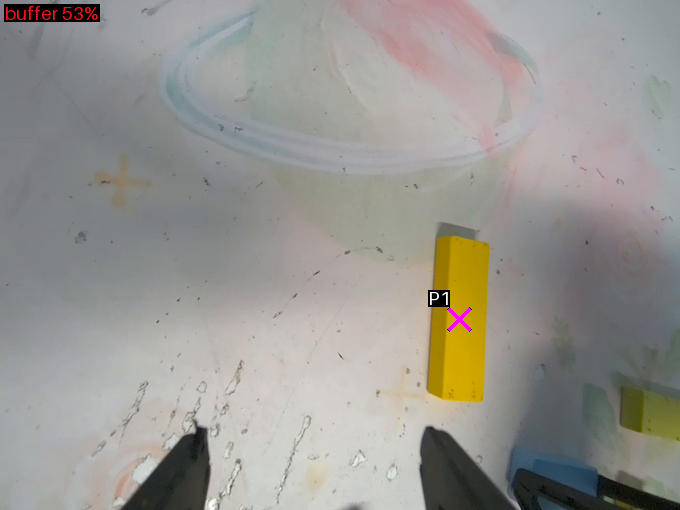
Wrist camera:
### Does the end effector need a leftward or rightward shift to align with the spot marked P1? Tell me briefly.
To reach the spot marked P1, the hand has to go right.

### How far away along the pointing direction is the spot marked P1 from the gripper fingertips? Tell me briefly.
The along-axis distance from the fingertips to the spot marked P1 works out to 10.2cm.

